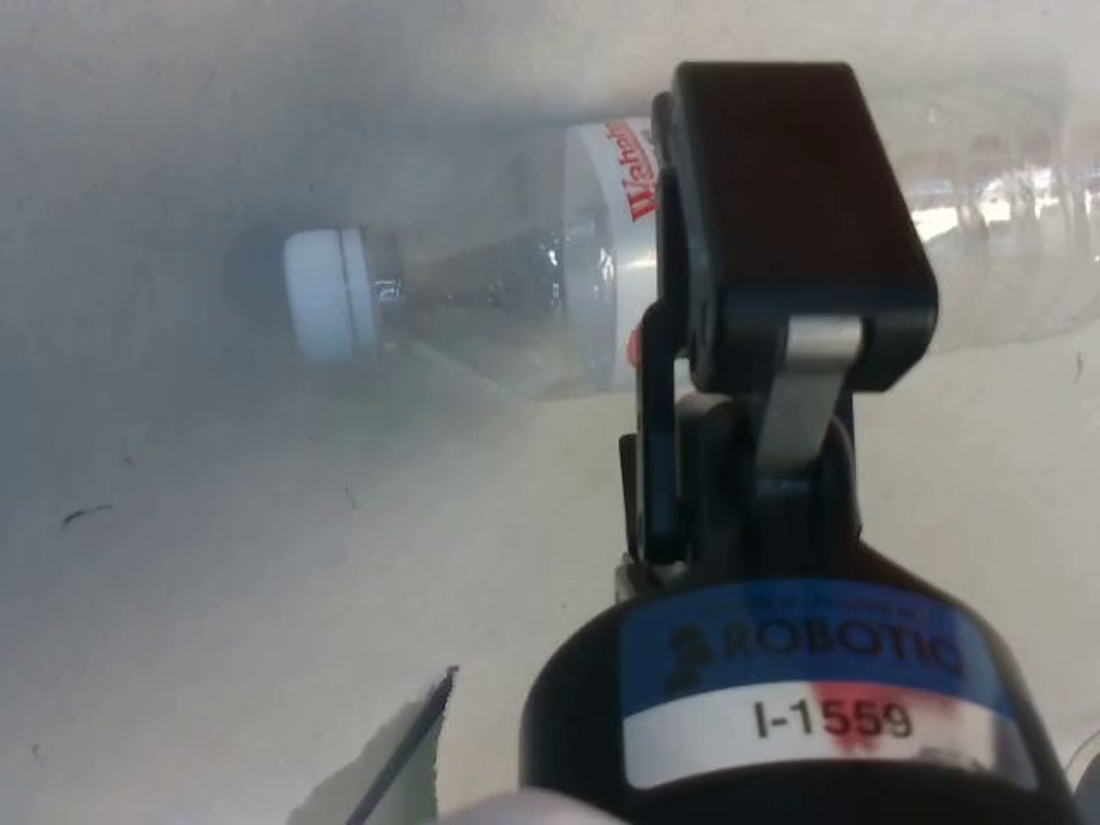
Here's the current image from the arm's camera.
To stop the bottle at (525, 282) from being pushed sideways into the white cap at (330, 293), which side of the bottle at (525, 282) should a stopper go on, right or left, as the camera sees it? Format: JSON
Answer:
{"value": "left"}
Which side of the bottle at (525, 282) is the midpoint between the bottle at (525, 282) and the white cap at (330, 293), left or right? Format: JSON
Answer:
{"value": "left"}
